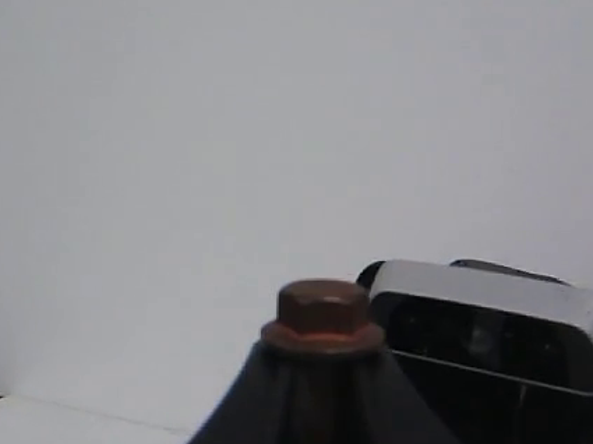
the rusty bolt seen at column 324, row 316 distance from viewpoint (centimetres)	11
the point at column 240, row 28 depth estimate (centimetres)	59
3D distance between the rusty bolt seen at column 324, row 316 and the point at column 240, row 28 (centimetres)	52
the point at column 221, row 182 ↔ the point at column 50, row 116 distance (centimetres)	17
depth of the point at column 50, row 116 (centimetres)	65
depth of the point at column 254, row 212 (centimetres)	65
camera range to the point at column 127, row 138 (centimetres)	65
